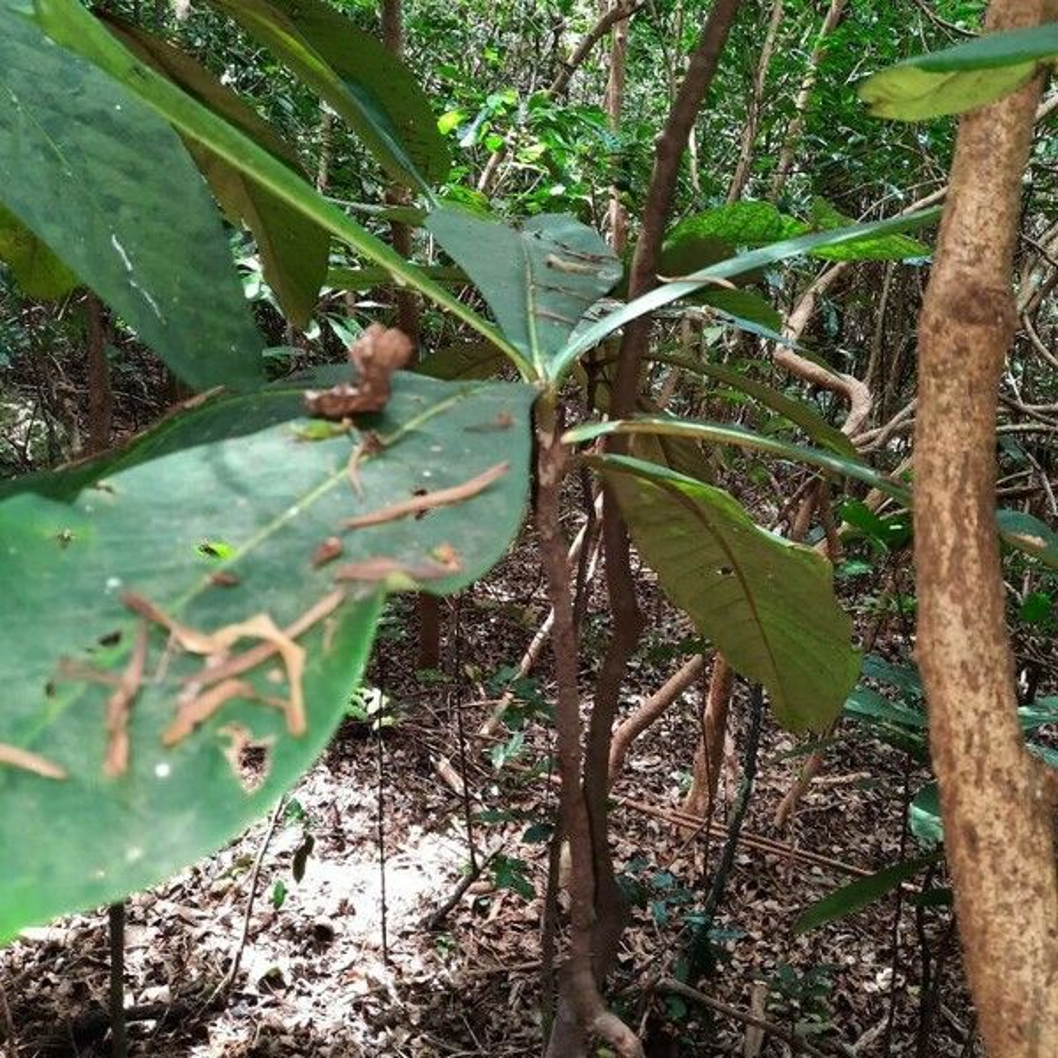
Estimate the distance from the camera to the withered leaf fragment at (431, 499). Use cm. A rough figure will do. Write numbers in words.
Fifty-seven centimetres
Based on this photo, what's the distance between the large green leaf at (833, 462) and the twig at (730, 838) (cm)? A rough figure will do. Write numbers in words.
Seventy-seven centimetres
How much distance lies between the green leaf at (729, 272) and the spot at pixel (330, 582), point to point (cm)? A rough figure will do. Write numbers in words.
Thirty-two centimetres
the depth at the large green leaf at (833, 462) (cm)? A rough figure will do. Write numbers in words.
Seventy-one centimetres
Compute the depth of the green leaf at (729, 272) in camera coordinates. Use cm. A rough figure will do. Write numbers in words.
Seventy-seven centimetres
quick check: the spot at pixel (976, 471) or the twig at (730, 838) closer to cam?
The spot at pixel (976, 471)
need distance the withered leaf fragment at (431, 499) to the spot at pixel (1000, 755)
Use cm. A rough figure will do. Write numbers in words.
Twenty-three centimetres
